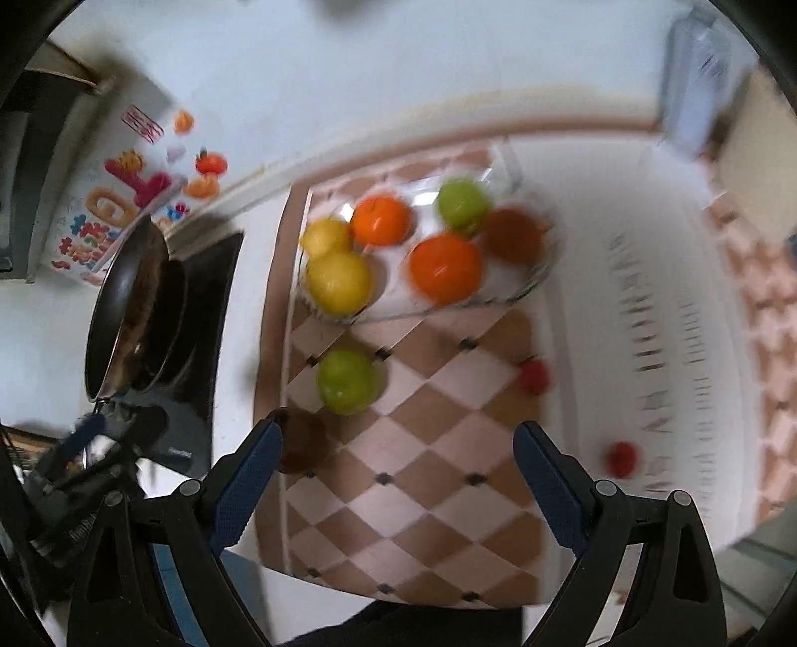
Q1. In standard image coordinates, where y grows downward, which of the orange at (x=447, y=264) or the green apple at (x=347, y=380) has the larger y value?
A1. The green apple.

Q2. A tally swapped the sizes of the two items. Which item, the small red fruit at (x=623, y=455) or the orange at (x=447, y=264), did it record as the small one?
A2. The orange.

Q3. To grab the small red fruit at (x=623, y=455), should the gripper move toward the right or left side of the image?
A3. Right.

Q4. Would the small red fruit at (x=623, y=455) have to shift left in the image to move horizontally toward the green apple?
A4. Yes.

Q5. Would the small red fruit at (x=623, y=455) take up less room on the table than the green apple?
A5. Yes.

